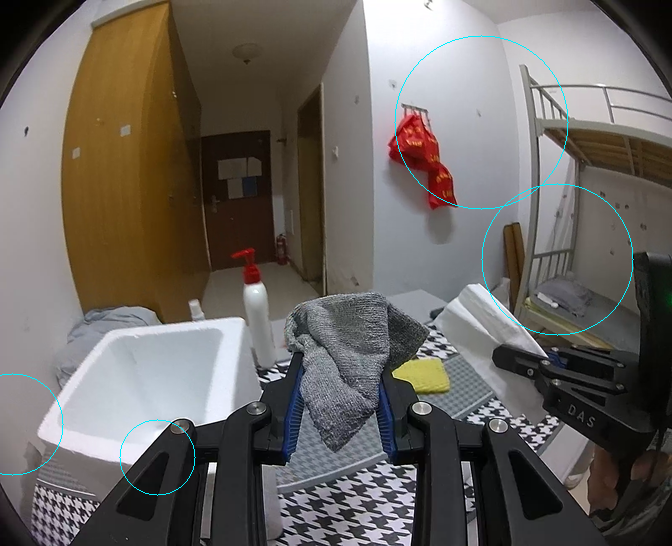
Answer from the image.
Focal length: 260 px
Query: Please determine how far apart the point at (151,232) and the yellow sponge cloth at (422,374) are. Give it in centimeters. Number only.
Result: 151.0
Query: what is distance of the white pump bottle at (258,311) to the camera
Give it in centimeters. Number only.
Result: 38.2
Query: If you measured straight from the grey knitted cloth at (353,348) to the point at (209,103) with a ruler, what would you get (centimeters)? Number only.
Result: 417.8
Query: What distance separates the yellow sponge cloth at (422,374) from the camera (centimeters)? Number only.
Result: 37.3
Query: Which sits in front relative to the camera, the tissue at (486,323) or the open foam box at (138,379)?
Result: tissue
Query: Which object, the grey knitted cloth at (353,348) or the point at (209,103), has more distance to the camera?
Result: point at (209,103)
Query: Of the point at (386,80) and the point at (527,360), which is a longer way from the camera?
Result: point at (386,80)
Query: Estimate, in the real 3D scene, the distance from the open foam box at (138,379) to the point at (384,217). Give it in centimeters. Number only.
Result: 140.0
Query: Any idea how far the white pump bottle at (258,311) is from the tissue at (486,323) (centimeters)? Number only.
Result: 31.2
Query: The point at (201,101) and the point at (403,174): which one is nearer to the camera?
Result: point at (403,174)
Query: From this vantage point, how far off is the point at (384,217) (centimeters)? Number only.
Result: 142.0
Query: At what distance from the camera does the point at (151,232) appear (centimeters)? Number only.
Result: 116.8
